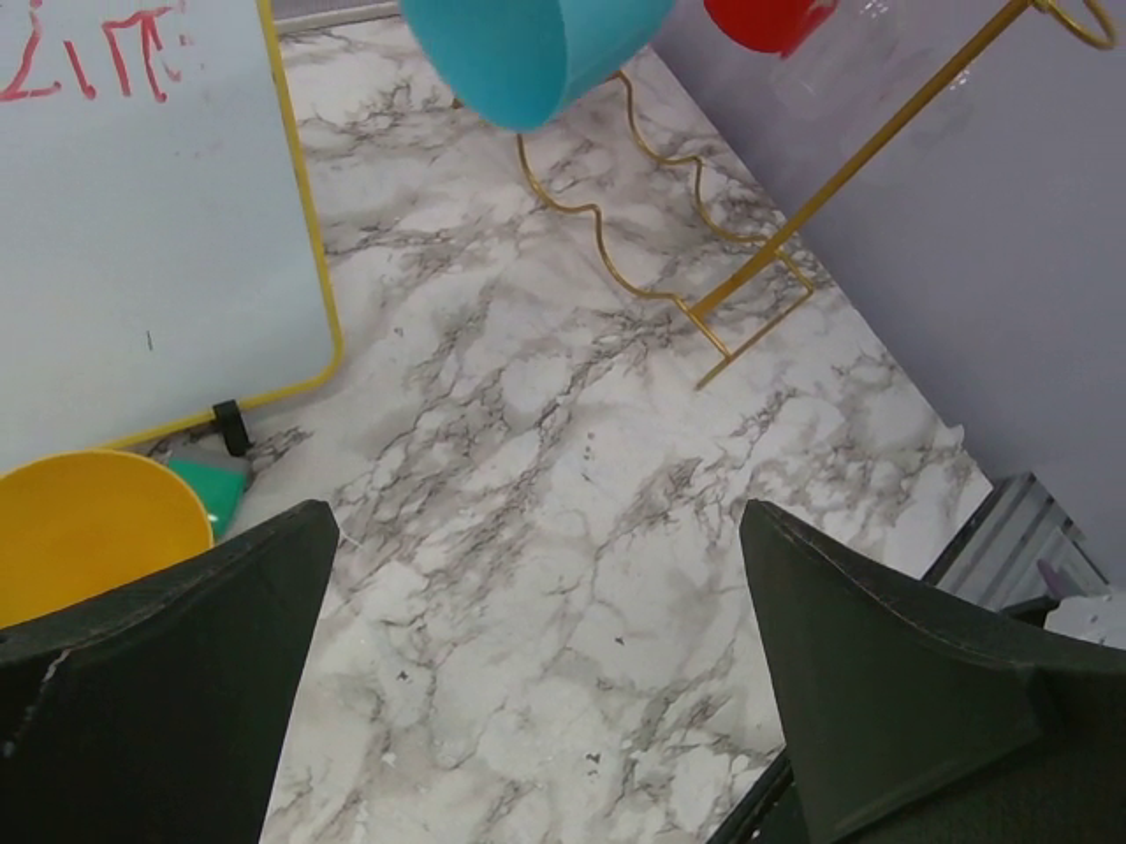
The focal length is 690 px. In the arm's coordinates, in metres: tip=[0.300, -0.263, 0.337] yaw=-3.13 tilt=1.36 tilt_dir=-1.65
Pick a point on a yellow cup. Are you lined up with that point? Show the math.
Yellow cup: at (92, 519)
Spot straight below the gripper: (350, 682)
Offset right in the picture ≈ -0.128 m
Offset up in the picture ≈ 0.045 m
Picture right, in the arm's axes = (cos(yaw), sin(yaw)) = (cos(-3.13), sin(-3.13)) = (-1.000, -0.012)
Picture up, in the arm's axes = (-sin(yaw), cos(yaw)) = (0.012, -1.000)
Move = offset right * picture right + offset up * picture up = -0.128 * (-1.000, -0.012) + 0.045 * (0.012, -1.000) = (0.129, -0.043) m
New position = tip + move = (0.300, -0.263) + (0.129, -0.043) = (0.429, -0.306) m
Length of the move = sqrt(0.129^2 + (-0.043)^2) = 0.136 m
Lined up (within 0.02 m)? 0.136 >= 0.02, so no
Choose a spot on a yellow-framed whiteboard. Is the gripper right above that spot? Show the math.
Yellow-framed whiteboard: at (166, 291)
Spot straight below the gripper: (350, 682)
Offset right in the picture ≈ -0.134 m
Offset up in the picture ≈ 0.183 m
Picture right, in the arm's axes = (cos(yaw), sin(yaw)) = (cos(-3.13), sin(-3.13)) = (-1.000, -0.012)
Picture up, in the arm's axes = (-sin(yaw), cos(yaw)) = (0.012, -1.000)
Move = offset right * picture right + offset up * picture up = -0.134 * (-1.000, -0.012) + 0.183 * (0.012, -1.000) = (0.136, -0.181) m
New position = tip + move = (0.300, -0.263) + (0.136, -0.181) = (0.436, -0.444) m
Length of the move = sqrt(0.136^2 + (-0.181)^2) = 0.226 m
Lined up (within 0.02 m)? 0.226 >= 0.02, so no
